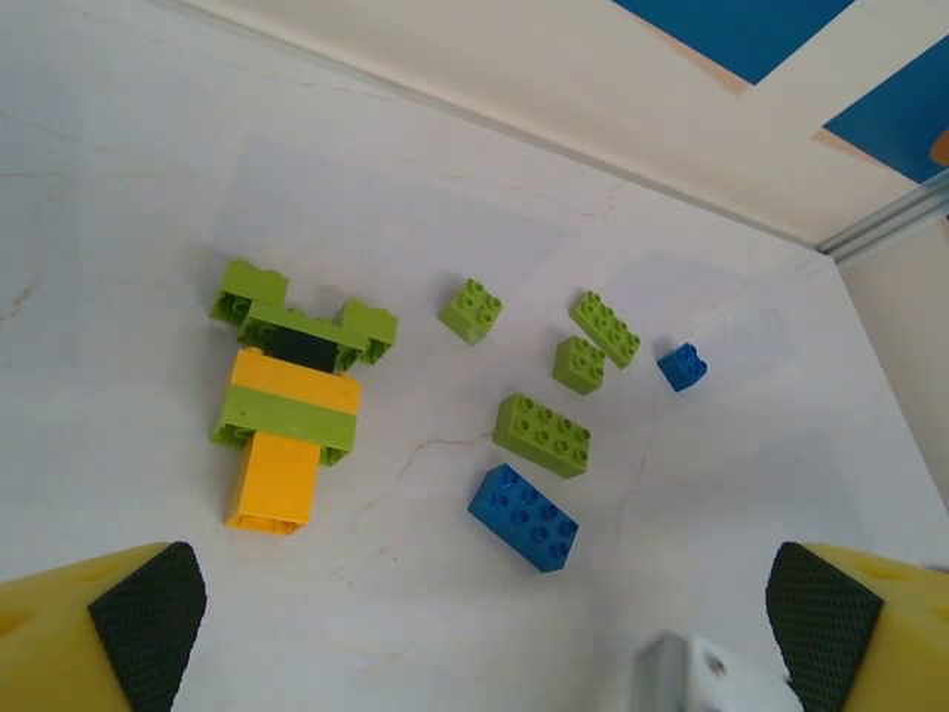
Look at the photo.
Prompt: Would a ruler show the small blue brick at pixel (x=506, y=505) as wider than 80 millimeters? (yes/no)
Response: no

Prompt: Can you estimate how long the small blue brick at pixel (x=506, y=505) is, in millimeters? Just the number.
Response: 66

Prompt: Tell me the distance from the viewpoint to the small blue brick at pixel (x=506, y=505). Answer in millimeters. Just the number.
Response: 335

